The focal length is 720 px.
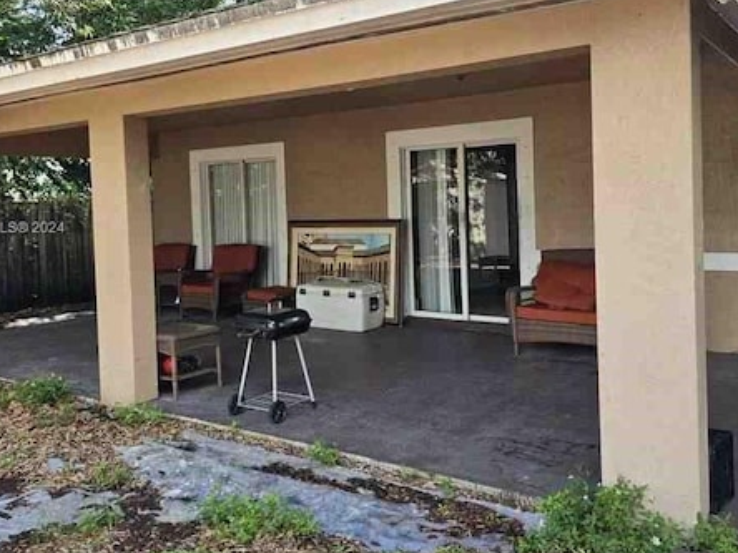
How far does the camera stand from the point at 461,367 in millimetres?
6205

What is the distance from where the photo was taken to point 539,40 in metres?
3.22

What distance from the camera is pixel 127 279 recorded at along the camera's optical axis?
5.40m

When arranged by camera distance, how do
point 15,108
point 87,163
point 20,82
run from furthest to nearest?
point 87,163 → point 15,108 → point 20,82

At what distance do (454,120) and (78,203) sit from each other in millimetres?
6752

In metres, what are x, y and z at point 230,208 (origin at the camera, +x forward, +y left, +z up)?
(10.16, 1.95, 0.96)

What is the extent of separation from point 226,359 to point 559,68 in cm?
394

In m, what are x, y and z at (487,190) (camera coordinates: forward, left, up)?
(7.85, -1.30, 0.95)

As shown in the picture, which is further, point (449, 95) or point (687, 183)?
point (449, 95)

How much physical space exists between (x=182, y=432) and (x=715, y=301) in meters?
4.67

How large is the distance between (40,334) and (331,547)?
6.69m

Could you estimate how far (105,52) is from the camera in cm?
439

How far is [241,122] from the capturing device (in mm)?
9407

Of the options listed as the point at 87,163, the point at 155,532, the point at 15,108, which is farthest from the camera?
the point at 87,163

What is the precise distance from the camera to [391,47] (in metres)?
3.70

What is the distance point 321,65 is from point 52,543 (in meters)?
2.75

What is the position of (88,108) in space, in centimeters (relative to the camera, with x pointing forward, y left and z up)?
(543, 211, 127)

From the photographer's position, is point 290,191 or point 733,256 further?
point 290,191

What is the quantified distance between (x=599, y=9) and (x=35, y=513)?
3.61m

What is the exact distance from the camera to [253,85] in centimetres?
442

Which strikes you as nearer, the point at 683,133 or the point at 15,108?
the point at 683,133

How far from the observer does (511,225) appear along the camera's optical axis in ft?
25.4

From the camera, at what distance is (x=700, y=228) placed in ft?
10.0
